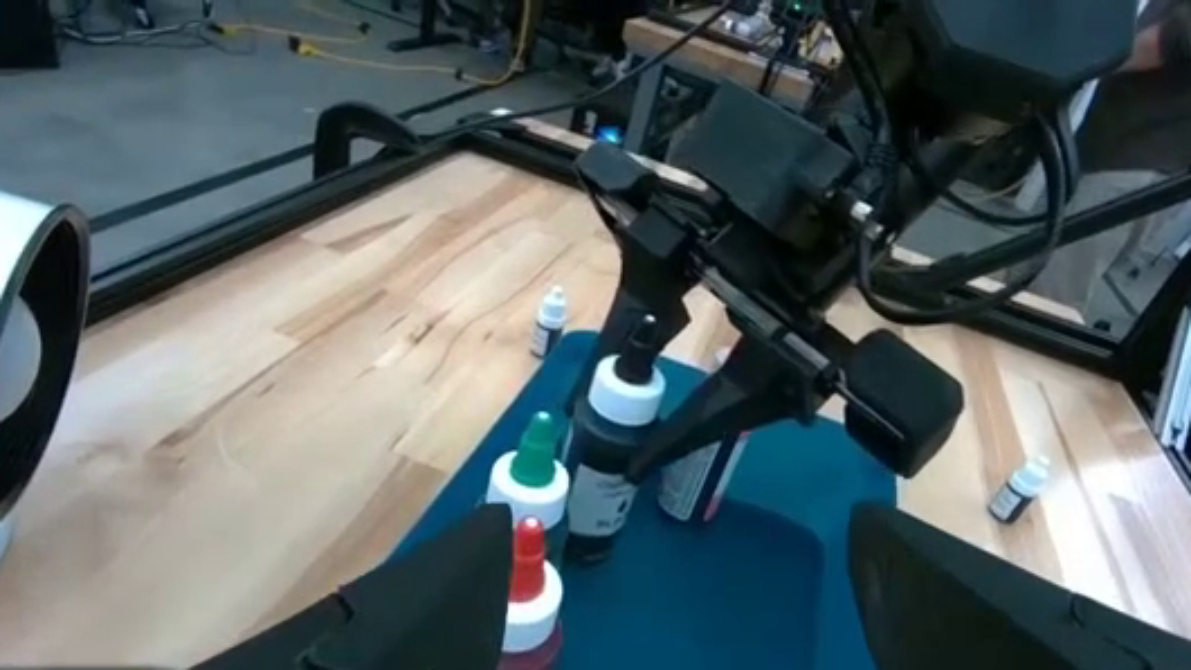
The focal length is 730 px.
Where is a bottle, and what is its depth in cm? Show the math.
Position in the image: (612, 419)
Edge pixels: (571, 428), (638, 446)
Size in pixels = sqrt((638 - 571)^2 + (446 - 428)^2) = 69 px
Actual size ≈ 2.8 cm
Distance = focal length * actual size / size in pixels = 730 * 2.8 / 69 = 29.6 cm
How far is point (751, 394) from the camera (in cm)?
27.1
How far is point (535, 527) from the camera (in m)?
0.20
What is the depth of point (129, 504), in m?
0.32
